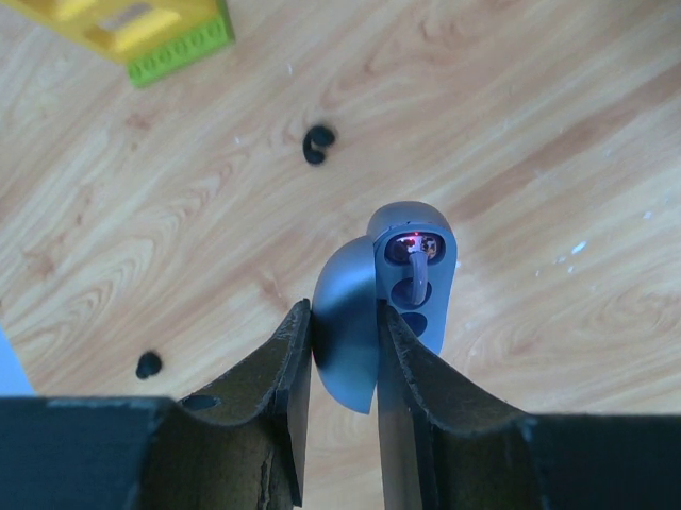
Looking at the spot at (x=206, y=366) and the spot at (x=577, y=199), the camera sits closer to the spot at (x=577, y=199).
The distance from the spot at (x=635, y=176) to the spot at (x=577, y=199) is 1.2 inches.
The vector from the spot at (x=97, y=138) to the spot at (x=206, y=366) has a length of 8.6 inches.
